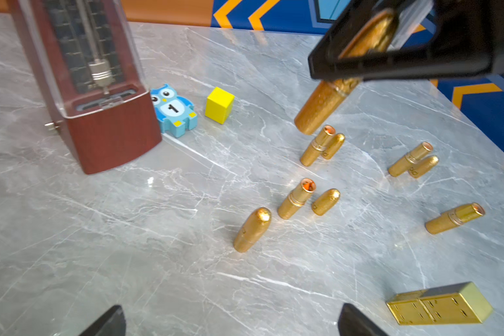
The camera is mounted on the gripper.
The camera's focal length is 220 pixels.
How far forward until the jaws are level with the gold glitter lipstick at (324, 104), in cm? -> 8.6
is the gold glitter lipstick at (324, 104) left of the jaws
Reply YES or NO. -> NO
